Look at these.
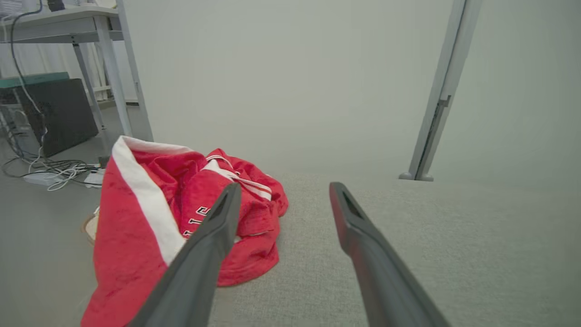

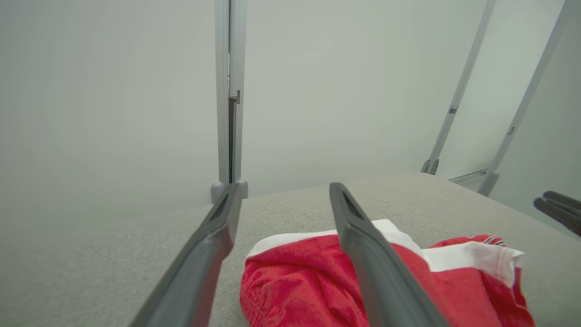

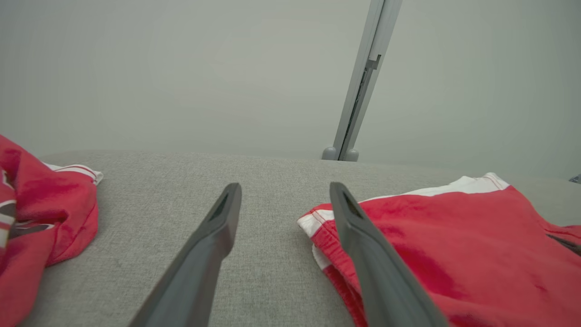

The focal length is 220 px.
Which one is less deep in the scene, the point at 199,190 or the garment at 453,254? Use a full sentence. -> Of the point at 199,190 and the garment at 453,254, the one in front from the camera's view is the garment at 453,254.
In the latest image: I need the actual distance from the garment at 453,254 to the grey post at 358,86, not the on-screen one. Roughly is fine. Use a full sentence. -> The straight-line distance between the garment at 453,254 and the grey post at 358,86 is 53cm.
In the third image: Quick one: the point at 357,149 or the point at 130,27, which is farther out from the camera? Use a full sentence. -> Between the point at 357,149 and the point at 130,27, the one that lies farther from the camera is the point at 357,149.
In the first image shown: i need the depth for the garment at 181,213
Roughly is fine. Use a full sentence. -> The photo places the garment at 181,213 at a depth of 23cm.
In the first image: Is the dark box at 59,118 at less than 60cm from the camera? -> no
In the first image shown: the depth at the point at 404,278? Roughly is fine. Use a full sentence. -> Along the camera's viewing axis, the point at 404,278 is 6cm out.
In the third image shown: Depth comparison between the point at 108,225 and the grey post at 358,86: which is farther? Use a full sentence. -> When the point at 108,225 and the grey post at 358,86 are compared by camera distance, the farther is the grey post at 358,86.
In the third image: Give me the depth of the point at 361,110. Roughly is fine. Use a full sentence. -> Relative to the camera, the point at 361,110 sits at a depth of 64cm.
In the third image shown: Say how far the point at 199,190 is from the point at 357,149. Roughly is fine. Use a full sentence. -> Measured point to point, the point at 199,190 and the point at 357,149 are 57cm apart.
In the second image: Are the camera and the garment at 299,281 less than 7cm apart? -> no
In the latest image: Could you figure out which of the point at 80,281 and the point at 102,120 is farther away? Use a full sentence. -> Ranking the point at 80,281 and the point at 102,120 by depth, the farther comes out as the point at 102,120.
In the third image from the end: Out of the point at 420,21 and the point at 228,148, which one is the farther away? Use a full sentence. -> Of the point at 420,21 and the point at 228,148, the more distant from the viewpoint is the point at 228,148.
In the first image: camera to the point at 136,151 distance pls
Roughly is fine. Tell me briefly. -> The camera is separated from the point at 136,151 by 24cm.
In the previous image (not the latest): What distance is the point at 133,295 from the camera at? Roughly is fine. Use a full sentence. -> The range from the camera to the point at 133,295 is 20cm.
